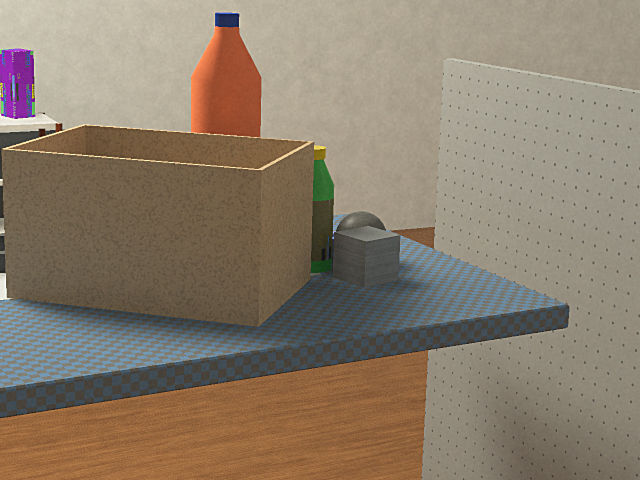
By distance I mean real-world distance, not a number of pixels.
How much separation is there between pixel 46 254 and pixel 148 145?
22.0 cm

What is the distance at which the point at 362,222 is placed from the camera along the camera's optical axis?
5.072 feet

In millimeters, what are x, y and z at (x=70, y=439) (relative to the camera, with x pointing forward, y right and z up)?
(3232, -659, -527)

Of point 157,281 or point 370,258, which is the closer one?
point 157,281

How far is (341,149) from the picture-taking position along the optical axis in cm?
544.5

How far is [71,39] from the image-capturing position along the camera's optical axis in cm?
481.8

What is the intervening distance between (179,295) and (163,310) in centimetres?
2.7

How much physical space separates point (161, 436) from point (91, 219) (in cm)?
202.0

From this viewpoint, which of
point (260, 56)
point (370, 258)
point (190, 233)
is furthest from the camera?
point (260, 56)

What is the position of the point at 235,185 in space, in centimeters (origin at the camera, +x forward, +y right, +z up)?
(127.7, -8.8, 5.7)

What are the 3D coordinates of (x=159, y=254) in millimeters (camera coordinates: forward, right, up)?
(1319, -173, -16)

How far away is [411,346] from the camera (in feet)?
4.35

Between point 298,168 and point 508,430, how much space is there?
2.118 ft

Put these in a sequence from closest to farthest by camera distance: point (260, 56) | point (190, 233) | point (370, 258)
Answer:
point (190, 233)
point (370, 258)
point (260, 56)

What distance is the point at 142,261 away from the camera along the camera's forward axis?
4.352 feet

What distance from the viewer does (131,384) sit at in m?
1.17

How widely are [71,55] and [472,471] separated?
333.7 cm

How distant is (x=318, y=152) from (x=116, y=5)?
140.04 inches

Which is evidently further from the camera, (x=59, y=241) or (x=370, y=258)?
(x=370, y=258)

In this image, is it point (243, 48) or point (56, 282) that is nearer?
point (56, 282)

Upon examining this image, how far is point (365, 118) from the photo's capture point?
215.01 inches

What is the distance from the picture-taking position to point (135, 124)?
5010 mm

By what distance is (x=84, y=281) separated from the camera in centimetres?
135.1
